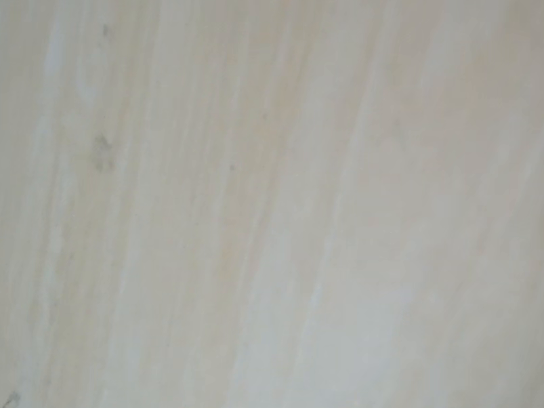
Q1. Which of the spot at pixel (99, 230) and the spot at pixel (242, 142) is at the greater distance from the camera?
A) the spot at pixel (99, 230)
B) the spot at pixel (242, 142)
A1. A) the spot at pixel (99, 230)

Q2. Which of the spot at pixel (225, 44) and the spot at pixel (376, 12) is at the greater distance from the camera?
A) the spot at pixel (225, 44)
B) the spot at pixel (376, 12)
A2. A) the spot at pixel (225, 44)

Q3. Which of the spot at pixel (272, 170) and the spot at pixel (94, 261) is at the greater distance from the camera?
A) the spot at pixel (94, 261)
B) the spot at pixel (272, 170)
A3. A) the spot at pixel (94, 261)

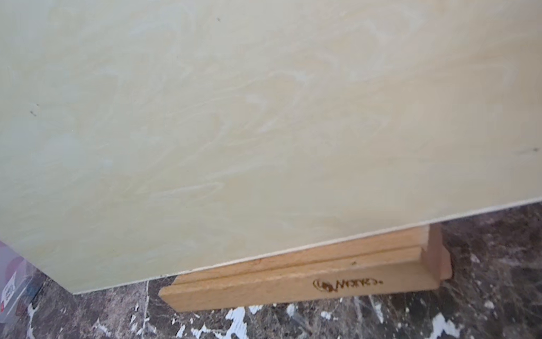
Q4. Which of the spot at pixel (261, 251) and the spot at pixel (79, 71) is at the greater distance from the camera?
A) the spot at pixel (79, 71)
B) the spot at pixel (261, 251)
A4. B) the spot at pixel (261, 251)

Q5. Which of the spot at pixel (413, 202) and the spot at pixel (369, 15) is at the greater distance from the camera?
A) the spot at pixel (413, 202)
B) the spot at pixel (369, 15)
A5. A) the spot at pixel (413, 202)

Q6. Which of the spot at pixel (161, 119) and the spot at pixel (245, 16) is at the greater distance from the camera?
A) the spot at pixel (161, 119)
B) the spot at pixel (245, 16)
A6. A) the spot at pixel (161, 119)

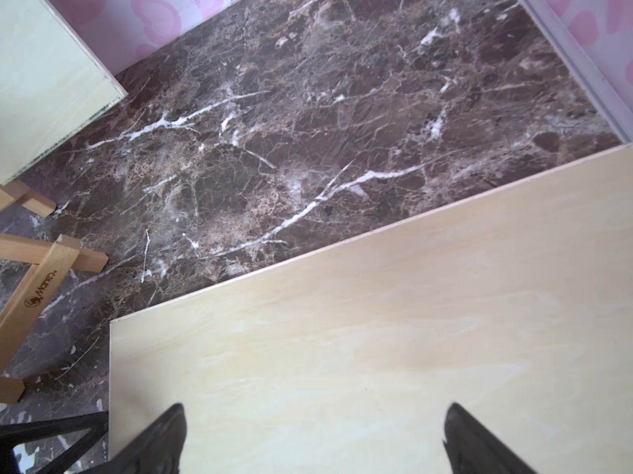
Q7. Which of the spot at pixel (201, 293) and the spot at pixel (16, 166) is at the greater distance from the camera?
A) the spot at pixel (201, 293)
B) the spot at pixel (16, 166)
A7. B) the spot at pixel (16, 166)

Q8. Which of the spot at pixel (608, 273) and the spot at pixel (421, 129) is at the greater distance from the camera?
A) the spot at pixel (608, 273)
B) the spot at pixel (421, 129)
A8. B) the spot at pixel (421, 129)

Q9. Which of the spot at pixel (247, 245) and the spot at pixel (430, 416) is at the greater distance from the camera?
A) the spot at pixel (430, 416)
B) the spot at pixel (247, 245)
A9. B) the spot at pixel (247, 245)

